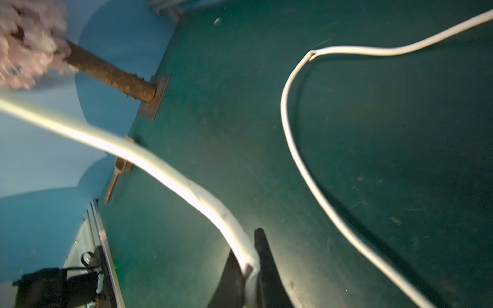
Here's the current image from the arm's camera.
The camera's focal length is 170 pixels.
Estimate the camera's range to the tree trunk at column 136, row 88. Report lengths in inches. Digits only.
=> 21.0
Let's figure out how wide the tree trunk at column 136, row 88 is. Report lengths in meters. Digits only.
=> 0.051
